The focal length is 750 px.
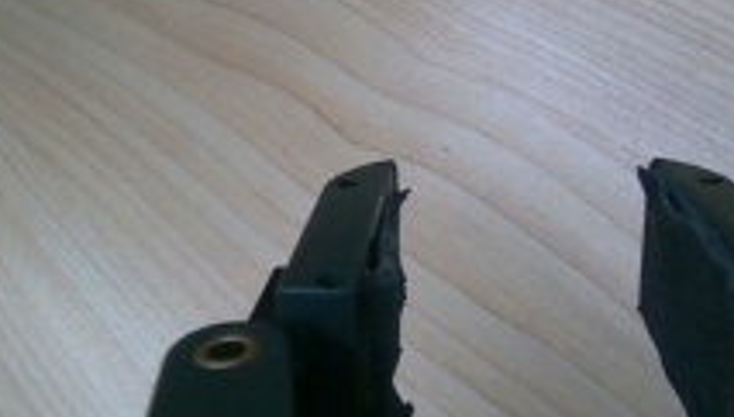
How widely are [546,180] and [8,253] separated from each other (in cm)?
13.4

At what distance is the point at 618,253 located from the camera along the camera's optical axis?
0.503ft

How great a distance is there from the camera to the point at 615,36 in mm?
172

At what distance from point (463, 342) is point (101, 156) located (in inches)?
4.24

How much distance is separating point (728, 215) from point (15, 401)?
0.16m

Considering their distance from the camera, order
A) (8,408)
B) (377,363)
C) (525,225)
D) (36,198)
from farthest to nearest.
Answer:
(36,198)
(8,408)
(525,225)
(377,363)

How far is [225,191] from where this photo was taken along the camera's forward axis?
187 mm

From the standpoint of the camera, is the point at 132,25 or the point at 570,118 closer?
the point at 570,118

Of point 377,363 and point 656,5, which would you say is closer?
point 377,363

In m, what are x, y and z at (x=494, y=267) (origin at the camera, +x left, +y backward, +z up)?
(-0.028, -0.160, -0.013)

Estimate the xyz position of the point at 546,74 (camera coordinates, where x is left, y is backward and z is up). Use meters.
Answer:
(-0.043, -0.174, 0.032)

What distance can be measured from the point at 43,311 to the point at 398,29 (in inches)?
4.31

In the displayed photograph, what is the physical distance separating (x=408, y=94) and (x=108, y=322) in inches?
3.46

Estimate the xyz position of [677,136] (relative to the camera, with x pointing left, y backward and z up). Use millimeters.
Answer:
(-69, -159, 16)

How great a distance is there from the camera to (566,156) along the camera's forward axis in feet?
0.54

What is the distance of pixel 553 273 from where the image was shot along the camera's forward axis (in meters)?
0.16

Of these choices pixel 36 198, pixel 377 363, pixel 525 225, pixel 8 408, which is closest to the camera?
pixel 377 363

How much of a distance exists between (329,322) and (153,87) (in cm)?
15.0

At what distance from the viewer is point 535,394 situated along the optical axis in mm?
148

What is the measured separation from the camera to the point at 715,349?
0.07m

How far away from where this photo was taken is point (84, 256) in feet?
0.63

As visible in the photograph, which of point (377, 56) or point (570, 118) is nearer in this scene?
point (570, 118)

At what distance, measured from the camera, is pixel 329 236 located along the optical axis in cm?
8.3
